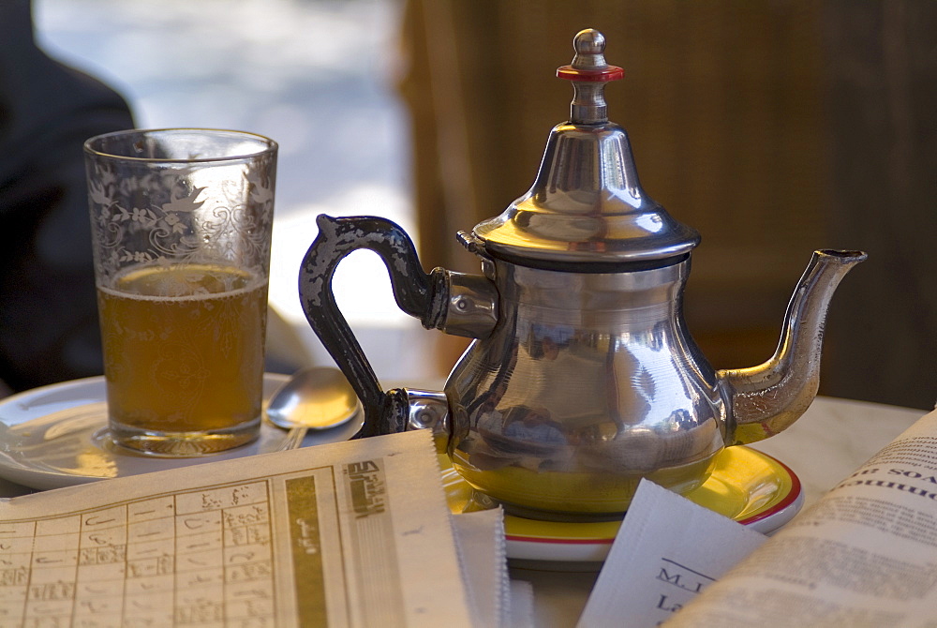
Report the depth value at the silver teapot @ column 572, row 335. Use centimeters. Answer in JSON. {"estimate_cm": 40.7}
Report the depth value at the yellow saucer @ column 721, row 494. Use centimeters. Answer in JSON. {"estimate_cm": 43.3}
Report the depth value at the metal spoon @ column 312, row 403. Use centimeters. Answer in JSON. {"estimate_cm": 52.8}
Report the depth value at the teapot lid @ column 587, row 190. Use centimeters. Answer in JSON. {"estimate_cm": 40.9}
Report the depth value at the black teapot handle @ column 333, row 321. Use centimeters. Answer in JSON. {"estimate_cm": 43.4}
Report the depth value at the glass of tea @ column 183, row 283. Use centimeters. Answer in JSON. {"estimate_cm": 48.1}
